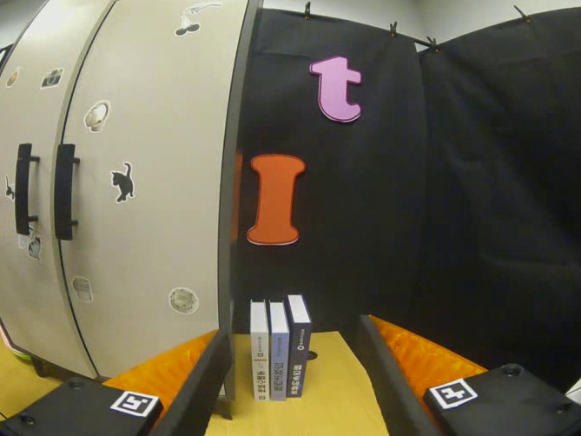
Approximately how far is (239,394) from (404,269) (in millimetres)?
762

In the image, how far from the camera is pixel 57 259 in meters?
0.339

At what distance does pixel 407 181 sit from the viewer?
3.176 ft

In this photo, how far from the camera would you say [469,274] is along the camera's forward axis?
2.612ft

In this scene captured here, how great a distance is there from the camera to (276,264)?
91.9cm

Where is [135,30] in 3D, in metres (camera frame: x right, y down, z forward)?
(-0.267, -0.364, 0.315)

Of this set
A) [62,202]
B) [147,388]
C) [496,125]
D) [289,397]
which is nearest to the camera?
[147,388]

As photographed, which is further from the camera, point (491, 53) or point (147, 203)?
point (491, 53)

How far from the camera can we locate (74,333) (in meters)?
0.359

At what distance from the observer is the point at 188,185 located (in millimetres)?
360

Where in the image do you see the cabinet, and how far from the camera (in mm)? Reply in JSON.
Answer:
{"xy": [135, 176], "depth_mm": 347}

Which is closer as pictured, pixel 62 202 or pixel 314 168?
pixel 62 202

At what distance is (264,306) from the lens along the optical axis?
0.626m

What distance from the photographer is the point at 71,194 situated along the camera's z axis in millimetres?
309

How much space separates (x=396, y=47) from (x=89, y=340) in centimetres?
151.2

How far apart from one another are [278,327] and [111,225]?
378 millimetres

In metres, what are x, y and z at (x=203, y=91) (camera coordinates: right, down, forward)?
(-0.125, -0.206, 0.348)

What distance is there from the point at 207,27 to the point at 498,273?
1031mm
